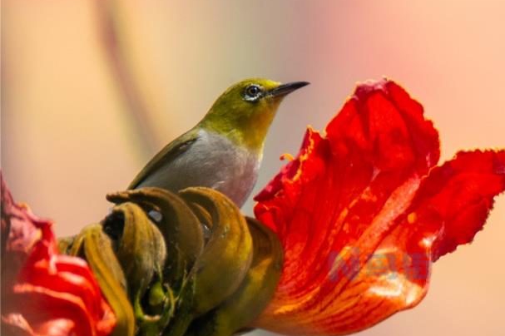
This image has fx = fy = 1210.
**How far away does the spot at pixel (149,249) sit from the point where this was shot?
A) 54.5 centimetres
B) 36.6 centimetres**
B) 36.6 centimetres

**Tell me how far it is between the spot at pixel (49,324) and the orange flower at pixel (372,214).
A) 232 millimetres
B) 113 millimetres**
B) 113 millimetres

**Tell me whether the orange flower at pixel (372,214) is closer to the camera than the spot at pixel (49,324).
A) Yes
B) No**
B) No

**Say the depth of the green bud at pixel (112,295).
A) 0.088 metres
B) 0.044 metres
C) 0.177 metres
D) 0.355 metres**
D) 0.355 metres

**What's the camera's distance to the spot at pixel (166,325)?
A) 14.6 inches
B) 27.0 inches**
A) 14.6 inches

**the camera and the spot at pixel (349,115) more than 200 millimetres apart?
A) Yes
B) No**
A) Yes

